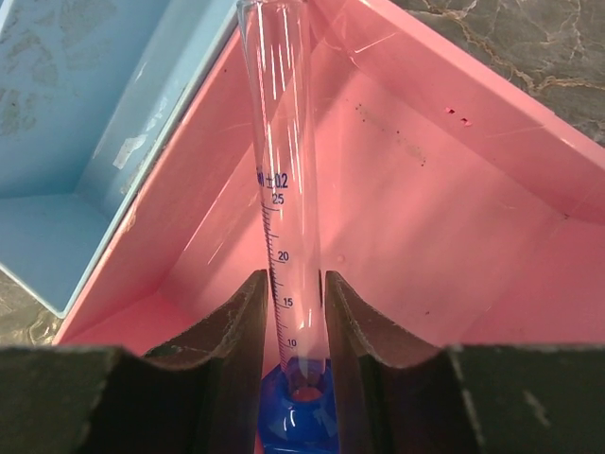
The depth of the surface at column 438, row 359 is 36 mm.
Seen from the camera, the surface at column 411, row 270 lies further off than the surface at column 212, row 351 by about 110 mm.
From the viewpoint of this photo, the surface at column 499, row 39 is 164 mm away.
